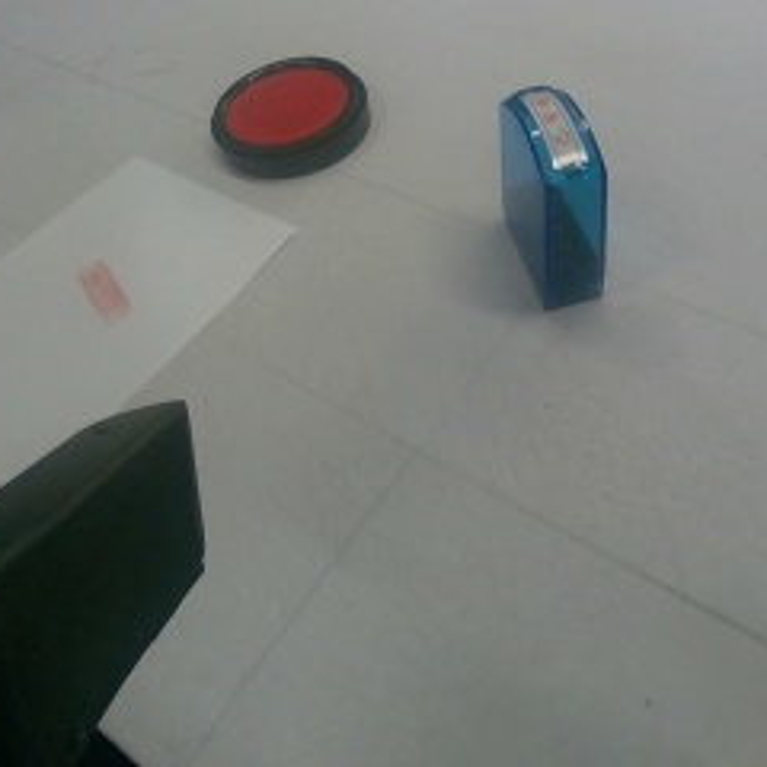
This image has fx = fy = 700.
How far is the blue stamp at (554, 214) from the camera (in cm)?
22.3
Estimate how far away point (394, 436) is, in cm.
21.8
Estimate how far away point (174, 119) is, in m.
0.327
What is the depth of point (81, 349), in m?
0.252
